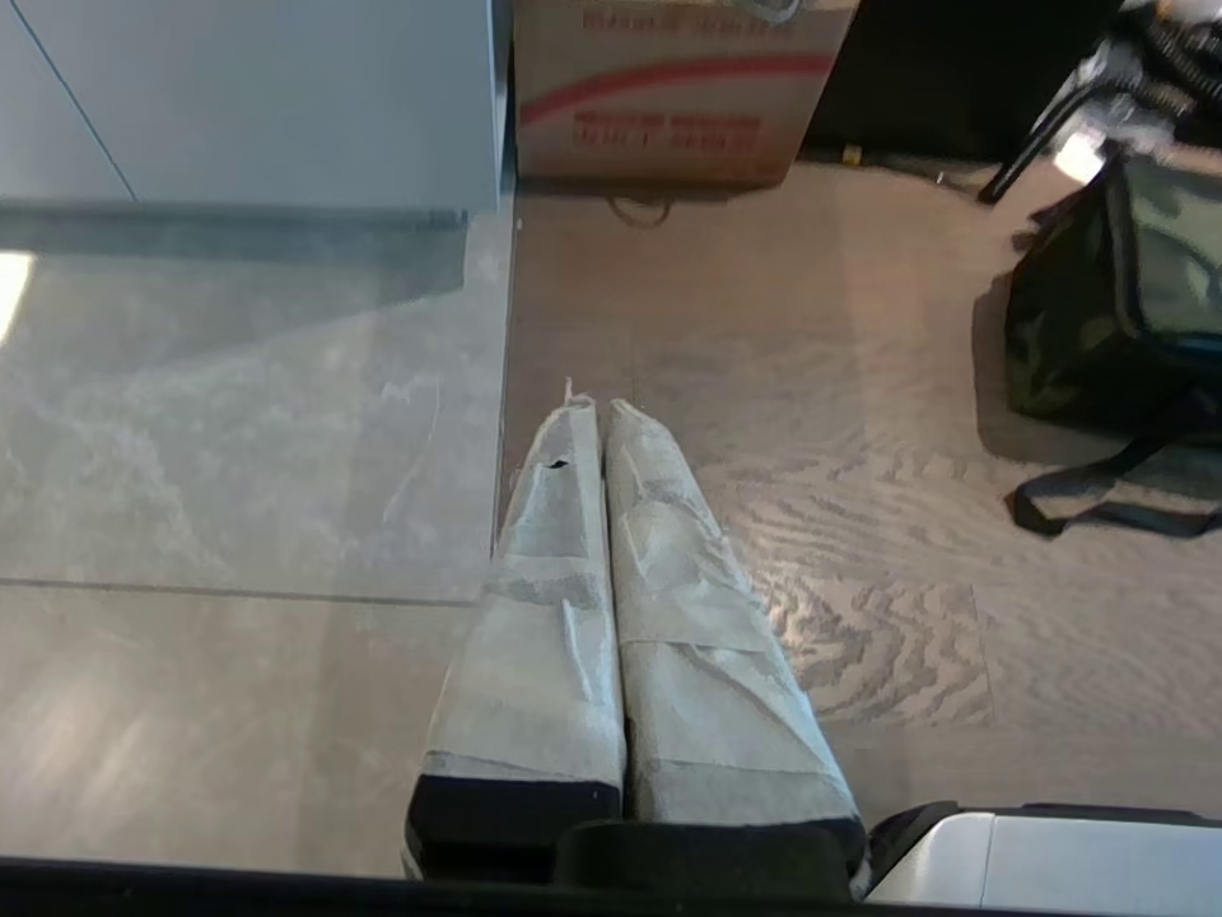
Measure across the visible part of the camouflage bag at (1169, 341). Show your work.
True size ≈ 32.8 cm
Edges: (1169, 167), (1169, 534)
Size in the image = 534 - 167 = 367 px
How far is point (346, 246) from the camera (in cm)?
88.0
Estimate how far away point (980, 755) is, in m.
0.680
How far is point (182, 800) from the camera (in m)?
0.658
